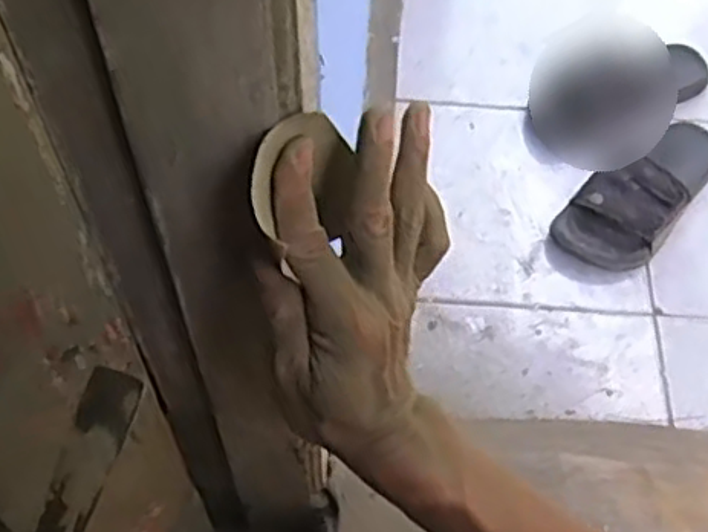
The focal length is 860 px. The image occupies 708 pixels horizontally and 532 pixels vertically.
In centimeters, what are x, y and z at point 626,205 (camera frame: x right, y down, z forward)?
(29.5, -6.5, 91.9)

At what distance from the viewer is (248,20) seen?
0.300 m

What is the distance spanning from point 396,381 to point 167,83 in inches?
6.99

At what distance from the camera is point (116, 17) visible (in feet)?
0.987

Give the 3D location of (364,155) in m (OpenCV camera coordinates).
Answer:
(0.004, -0.045, 0.346)

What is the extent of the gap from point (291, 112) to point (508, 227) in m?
0.654

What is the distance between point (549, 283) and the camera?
92.2 centimetres

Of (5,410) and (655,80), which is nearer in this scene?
(5,410)

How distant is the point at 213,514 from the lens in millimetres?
734

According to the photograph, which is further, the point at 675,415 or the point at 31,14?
the point at 675,415

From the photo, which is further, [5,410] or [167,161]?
[5,410]

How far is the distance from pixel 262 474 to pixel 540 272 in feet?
1.350

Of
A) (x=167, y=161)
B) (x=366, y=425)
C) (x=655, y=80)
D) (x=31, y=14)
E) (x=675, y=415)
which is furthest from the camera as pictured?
(x=655, y=80)

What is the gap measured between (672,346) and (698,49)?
43.4 cm

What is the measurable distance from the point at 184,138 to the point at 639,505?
0.529 meters

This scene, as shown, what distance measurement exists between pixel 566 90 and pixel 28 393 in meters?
0.770

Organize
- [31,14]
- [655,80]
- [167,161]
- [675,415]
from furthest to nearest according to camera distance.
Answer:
[655,80] → [675,415] → [167,161] → [31,14]

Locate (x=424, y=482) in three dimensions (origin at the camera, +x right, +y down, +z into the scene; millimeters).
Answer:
(34, 104, 415)

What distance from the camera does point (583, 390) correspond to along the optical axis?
85.7cm

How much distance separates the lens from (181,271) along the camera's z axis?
0.436 meters

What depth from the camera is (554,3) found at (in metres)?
1.183

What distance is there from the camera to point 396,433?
1.374ft

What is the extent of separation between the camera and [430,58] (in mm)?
1115
